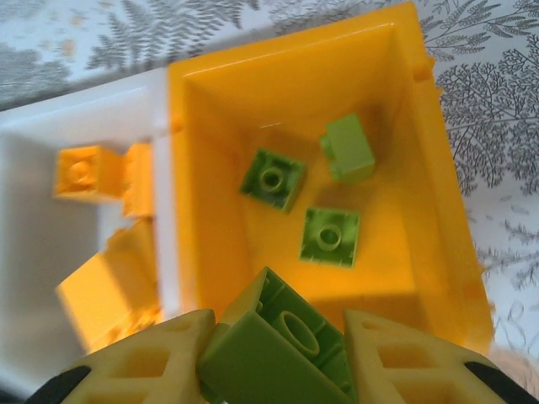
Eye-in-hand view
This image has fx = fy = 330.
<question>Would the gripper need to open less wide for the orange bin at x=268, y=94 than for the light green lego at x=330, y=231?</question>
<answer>No</answer>
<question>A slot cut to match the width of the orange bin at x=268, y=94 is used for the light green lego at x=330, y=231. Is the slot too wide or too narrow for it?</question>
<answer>Too wide</answer>
